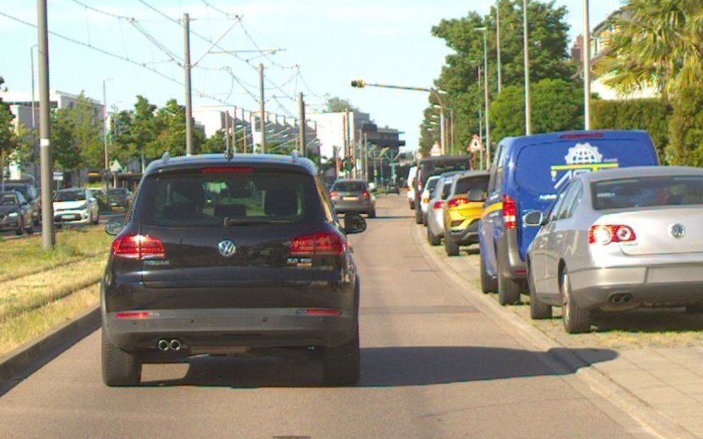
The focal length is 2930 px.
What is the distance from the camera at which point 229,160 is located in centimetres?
2037

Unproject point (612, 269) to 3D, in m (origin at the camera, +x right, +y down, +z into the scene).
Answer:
(2.28, 0.44, 25.71)

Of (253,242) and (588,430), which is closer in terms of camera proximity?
(588,430)

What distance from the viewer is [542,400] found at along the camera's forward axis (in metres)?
19.6

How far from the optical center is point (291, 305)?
19462 millimetres

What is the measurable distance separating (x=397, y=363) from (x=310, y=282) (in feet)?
12.8

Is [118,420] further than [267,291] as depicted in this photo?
No

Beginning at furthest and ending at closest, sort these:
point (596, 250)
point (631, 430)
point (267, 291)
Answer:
1. point (596, 250)
2. point (267, 291)
3. point (631, 430)

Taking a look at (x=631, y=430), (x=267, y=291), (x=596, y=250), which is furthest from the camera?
(x=596, y=250)

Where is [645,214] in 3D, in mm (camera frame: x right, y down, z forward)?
(2556, -45, 25621)

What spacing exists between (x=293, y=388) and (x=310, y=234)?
4.47ft

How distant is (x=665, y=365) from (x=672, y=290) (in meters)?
3.53

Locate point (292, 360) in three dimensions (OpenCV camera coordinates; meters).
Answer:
(-0.41, 0.97, 20.39)

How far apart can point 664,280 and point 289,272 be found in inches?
258

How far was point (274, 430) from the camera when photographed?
17.5 metres

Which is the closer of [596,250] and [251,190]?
[251,190]

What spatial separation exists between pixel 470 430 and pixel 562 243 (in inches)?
451

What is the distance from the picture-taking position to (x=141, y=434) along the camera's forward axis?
677 inches

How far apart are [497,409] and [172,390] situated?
2.67 m

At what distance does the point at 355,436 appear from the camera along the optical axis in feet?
55.9

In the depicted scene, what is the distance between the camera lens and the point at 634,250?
83.9 feet

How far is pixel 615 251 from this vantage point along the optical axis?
1023 inches

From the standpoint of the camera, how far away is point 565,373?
22.0 meters
